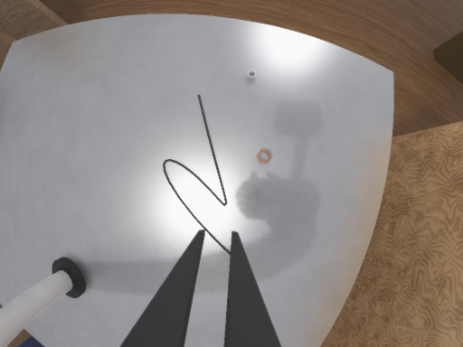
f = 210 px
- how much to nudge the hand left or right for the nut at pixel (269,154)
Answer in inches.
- right: 2.0in
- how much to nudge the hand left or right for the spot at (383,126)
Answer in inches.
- right: 10.2in
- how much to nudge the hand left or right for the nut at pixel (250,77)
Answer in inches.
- right: 1.0in
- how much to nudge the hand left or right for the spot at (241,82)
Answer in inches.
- right: 0.5in
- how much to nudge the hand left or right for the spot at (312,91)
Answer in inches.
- right: 4.8in
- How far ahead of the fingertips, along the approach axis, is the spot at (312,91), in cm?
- 23.1cm
